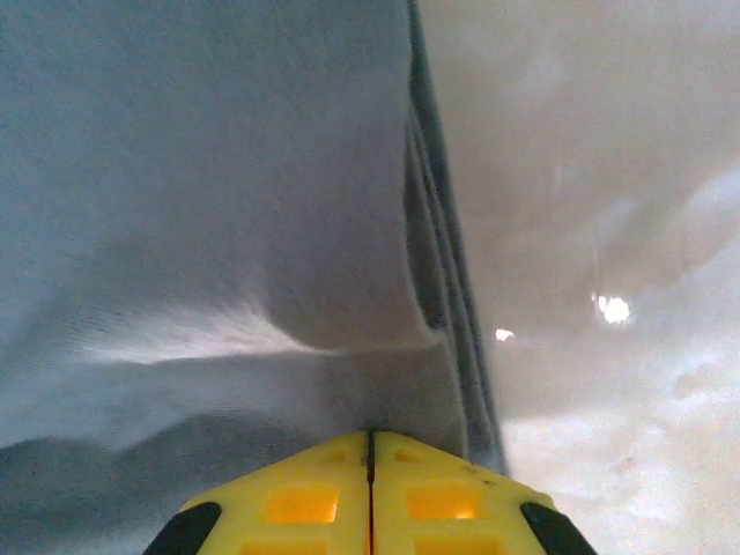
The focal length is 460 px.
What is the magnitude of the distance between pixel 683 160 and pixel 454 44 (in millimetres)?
41

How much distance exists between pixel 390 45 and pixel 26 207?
7.0 cm

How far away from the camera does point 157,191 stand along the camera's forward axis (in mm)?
78

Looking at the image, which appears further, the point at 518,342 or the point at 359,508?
the point at 518,342

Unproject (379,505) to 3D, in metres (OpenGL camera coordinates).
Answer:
(0.001, -0.031, -0.063)

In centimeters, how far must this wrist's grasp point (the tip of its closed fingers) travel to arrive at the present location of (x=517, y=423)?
3.2

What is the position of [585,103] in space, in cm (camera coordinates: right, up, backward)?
(3.3, 2.8, -7.0)

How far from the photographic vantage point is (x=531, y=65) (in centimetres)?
6.9

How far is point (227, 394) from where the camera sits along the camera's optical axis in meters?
0.094

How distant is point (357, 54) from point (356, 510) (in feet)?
0.214

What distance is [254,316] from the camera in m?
0.085

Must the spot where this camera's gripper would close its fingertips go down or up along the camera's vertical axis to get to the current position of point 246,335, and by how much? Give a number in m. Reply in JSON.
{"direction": "up", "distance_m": 0.025}

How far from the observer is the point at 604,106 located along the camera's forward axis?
7.0 cm

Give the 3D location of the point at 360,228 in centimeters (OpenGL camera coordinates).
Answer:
(-0.2, 0.9, -7.7)

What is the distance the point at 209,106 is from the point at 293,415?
2.37 inches

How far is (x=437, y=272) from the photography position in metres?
0.079

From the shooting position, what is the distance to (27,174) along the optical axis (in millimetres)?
79

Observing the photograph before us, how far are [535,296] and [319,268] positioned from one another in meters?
0.040

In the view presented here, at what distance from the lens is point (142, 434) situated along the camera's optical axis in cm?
10.2

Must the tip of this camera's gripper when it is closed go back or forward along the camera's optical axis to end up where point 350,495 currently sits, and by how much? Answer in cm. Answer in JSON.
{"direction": "back", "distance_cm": 2.7}

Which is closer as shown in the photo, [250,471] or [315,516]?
[315,516]

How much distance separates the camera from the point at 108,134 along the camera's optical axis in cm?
7.6

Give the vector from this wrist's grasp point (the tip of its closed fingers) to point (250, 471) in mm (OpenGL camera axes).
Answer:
(-27, -7, -7)

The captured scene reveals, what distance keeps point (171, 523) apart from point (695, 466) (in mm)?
103

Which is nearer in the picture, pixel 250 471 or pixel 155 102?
pixel 155 102
